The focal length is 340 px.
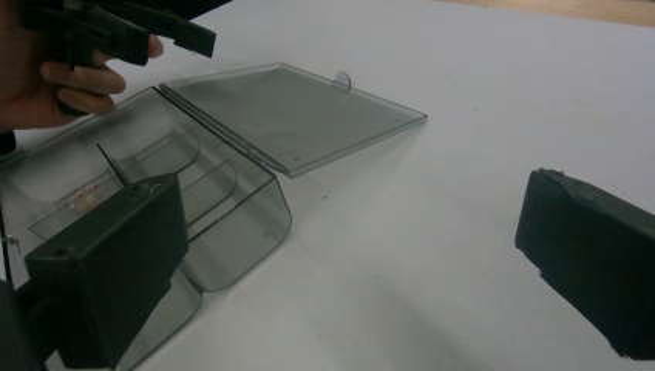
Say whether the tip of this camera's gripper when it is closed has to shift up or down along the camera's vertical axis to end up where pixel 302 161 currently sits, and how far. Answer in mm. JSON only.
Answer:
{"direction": "up", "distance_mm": 23}

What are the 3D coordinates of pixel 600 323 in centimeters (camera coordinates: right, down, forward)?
(5.4, 2.7, 6.6)

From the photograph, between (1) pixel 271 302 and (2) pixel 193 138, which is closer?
(1) pixel 271 302

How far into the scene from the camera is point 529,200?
0.257 ft

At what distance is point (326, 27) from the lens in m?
0.405

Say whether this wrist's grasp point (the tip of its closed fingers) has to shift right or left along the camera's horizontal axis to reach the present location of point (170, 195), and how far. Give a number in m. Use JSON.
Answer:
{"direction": "left", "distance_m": 0.046}

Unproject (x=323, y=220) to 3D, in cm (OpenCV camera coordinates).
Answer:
(-0.2, 2.1, 19.8)

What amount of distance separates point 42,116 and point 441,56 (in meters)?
0.337

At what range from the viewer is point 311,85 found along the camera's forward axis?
12.31 inches

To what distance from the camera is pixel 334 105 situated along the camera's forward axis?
11.07 inches

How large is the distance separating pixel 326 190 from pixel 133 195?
0.482 feet

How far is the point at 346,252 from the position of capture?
0.180 metres

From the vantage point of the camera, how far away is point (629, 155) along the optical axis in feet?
0.613

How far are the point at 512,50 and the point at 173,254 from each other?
31.4cm

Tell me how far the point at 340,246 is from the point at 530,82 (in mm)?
195

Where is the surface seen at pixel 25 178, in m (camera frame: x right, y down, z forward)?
(-0.217, -0.005, 0.240)

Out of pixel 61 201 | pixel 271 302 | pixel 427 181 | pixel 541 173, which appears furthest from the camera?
pixel 61 201

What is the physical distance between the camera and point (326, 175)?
0.225 metres

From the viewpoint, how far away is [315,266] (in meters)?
0.177

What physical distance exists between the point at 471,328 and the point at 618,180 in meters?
0.119

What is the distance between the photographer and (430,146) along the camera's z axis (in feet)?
0.738

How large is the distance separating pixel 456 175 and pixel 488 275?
0.220 ft

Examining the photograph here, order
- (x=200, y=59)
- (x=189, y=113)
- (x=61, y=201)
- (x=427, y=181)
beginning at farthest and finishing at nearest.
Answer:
(x=200, y=59) > (x=61, y=201) > (x=189, y=113) > (x=427, y=181)

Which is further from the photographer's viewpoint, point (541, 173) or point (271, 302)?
point (271, 302)

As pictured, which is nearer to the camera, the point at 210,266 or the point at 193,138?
the point at 210,266

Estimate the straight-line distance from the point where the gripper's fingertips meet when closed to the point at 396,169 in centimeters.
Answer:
11.1

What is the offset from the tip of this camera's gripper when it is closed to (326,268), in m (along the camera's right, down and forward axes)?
(-0.009, 0.037, 0.063)
